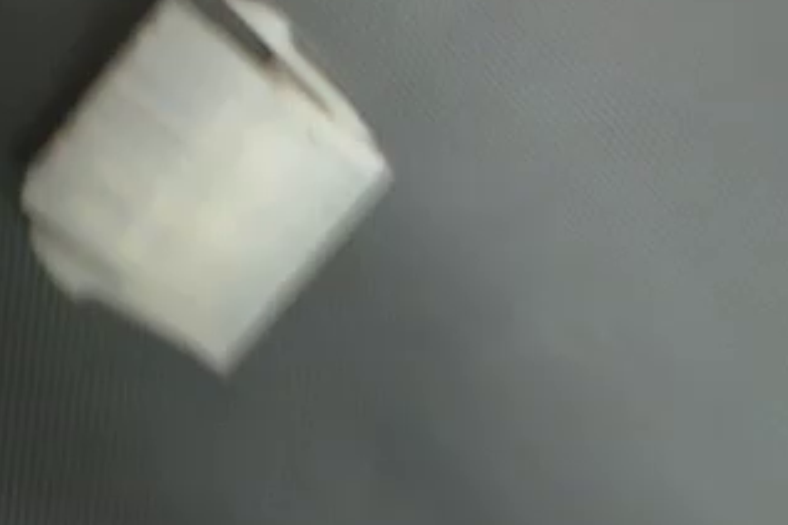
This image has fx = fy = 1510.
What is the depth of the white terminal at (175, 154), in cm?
14.1
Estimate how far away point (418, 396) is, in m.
0.154
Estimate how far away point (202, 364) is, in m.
0.152
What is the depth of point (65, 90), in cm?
14.2
